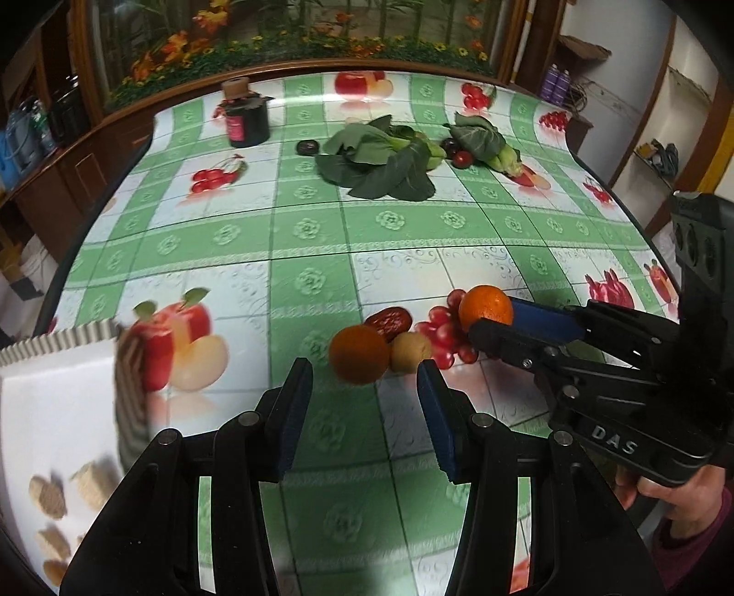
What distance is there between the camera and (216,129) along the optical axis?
328mm

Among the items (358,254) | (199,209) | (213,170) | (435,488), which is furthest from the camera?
(213,170)

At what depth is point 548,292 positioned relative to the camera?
200 mm

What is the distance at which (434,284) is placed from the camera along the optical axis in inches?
7.64

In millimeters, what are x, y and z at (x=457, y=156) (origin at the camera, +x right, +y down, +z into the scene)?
(108, -165, 285)

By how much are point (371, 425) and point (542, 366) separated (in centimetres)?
9.1

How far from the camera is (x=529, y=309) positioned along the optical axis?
148 millimetres

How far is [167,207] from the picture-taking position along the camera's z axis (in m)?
0.227

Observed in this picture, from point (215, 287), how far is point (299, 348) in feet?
0.258

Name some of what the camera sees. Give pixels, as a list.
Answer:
- tray [55,395]

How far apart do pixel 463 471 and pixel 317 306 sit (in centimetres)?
13.4

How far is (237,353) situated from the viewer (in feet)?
0.510

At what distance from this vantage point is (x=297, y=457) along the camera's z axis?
0.417 feet

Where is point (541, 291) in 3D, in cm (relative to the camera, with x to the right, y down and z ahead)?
(14.6, -0.7, 20.0)

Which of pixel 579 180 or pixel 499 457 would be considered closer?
pixel 499 457

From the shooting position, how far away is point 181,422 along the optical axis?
12.8 cm

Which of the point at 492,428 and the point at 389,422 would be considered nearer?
the point at 492,428

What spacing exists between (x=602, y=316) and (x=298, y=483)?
0.630 ft
